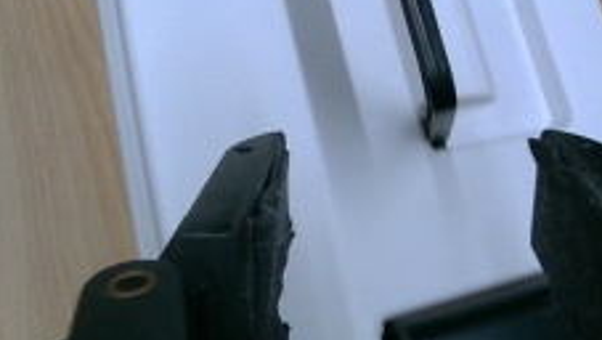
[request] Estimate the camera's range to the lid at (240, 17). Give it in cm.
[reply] 18.9 centimetres
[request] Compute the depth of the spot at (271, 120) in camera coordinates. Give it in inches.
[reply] 7.2 inches
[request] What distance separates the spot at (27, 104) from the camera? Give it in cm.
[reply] 29.6 centimetres
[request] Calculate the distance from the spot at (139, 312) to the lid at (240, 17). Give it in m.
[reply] 0.140 metres
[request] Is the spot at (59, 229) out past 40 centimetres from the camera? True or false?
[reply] false
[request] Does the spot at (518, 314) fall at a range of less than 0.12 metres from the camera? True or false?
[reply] false
